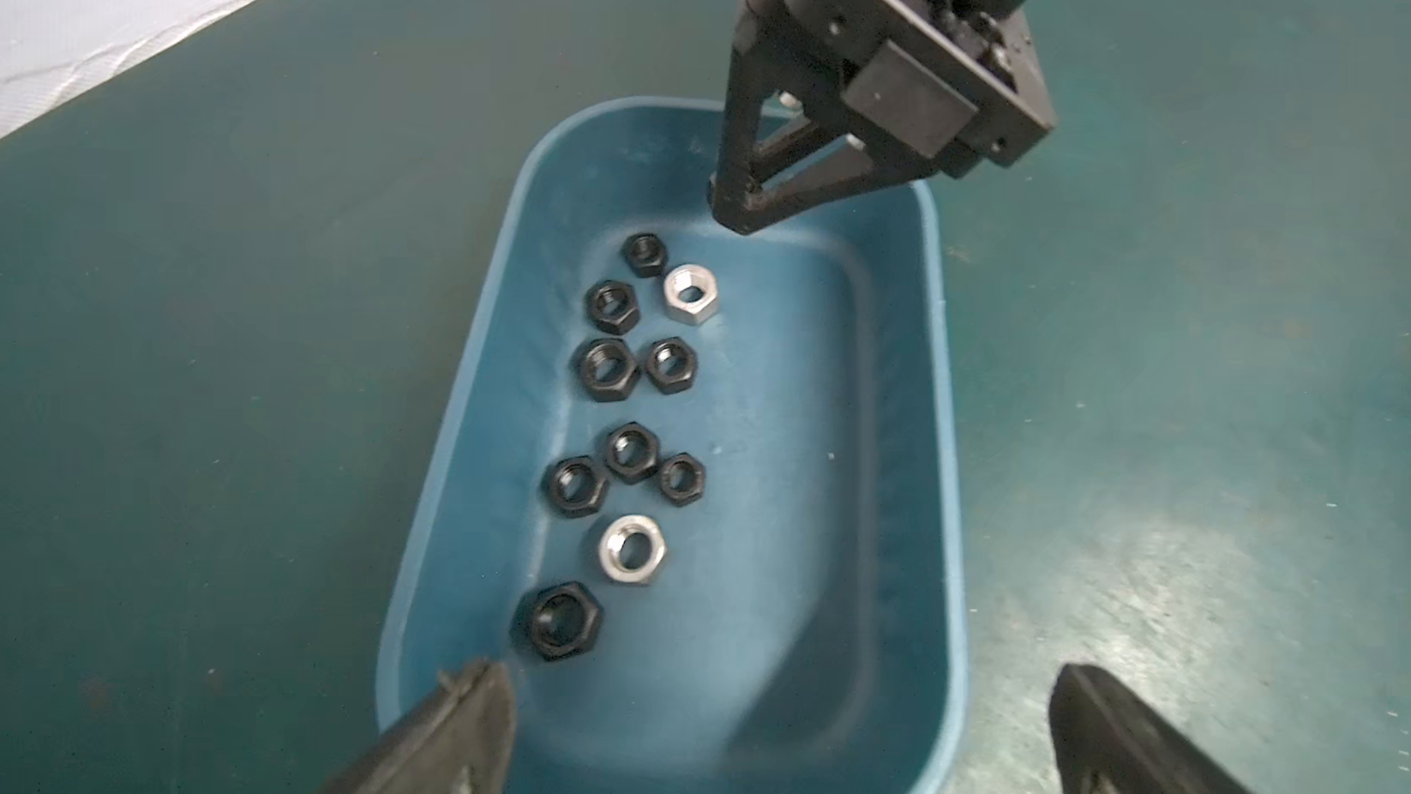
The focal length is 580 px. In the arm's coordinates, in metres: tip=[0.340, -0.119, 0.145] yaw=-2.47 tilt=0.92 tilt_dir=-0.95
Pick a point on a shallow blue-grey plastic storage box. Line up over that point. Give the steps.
Shallow blue-grey plastic storage box: at (742, 742)
Going straight down, the gripper lands at: (759, 680)
Offset right in the image ≈ -0.006 m
Offset up in the image ≈ -0.018 m
Image right, in the arm's axes = (cos(yaw), sin(yaw)) = (cos(-2.47), sin(-2.47)) = (-0.783, -0.622)
Image up, in the arm's axes = (-sin(yaw), cos(yaw)) = (0.622, -0.783)
Move = offset right × image right + offset up × image up = -0.006 × (-0.783, -0.622) + (-0.018) × (0.622, -0.783) = (-0.006, 0.018) m
Goal = tip + move = (0.340, -0.119) + (-0.006, 0.018) = (0.334, -0.101) m
Length of the move = √((-0.006)² + 0.018²) = 0.019 m
Already lined up (within 0.02 m)? 0.019 < 0.02, so yes
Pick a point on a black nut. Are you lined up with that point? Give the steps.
Black nut: at (668, 363)
Going straight down, the gripper lands at: (759, 680)
Offset right in the image ≈ -0.042 m
Offset up in the image ≈ 0.119 m
Image right, in the arm's axes = (cos(yaw), sin(yaw)) = (cos(-2.47), sin(-2.47)) = (-0.783, -0.622)
Image up, in the arm's axes = (-sin(yaw), cos(yaw)) = (0.622, -0.783)
Move = offset right × image right + offset up × image up = -0.042 × (-0.783, -0.622) + 0.119 × (0.622, -0.783) = (0.107, -0.067) m
Goal = tip + move = (0.340, -0.119) + (0.107, -0.067) = (0.447, -0.186) m
Length of the move = √(0.107² + (-0.067)²) = 0.126 m
Lined up (within 0.02 m)? 0.126 ≥ 0.02, so no
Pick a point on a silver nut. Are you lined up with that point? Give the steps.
Silver nut: at (691, 285)
Going straight down, the gripper lands at: (759, 680)
Offset right in the image ≈ -0.035 m
Offset up in the image ≈ 0.158 m
Image right, in the arm's axes = (cos(yaw), sin(yaw)) = (cos(-2.47), sin(-2.47)) = (-0.783, -0.622)
Image up, in the arm's axes = (-sin(yaw), cos(yaw)) = (0.622, -0.783)
Move = offset right × image right + offset up × image up = -0.035 × (-0.783, -0.622) + 0.158 × (0.622, -0.783) = (0.126, -0.102) m
Goal = tip + move = (0.340, -0.119) + (0.126, -0.102) = (0.466, -0.221) m
Length of the move = √(0.126² + (-0.102)²) = 0.162 m
Lined up (within 0.02 m)? 0.162 ≥ 0.02, so no
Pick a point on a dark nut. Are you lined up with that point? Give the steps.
Dark nut: at (605, 363)
Going straight down, the gripper lands at: (759, 680)
Offset right in the image ≈ -0.070 m
Offset up in the image ≈ 0.118 m
Image right, in the arm's axes = (cos(yaw), sin(yaw)) = (cos(-2.47), sin(-2.47)) = (-0.783, -0.622)
Image up, in the arm's axes = (-sin(yaw), cos(yaw)) = (0.622, -0.783)
Move = offset right × image right + offset up × image up = -0.070 × (-0.783, -0.622) + 0.118 × (0.622, -0.783) = (0.128, -0.049) m
Goal = tip + move = (0.340, -0.119) + (0.128, -0.049) = (0.468, -0.168) m
Length of the move = √(0.128² + (-0.049)²) = 0.137 m
Lined up (within 0.02 m)? 0.137 ≥ 0.02, so no
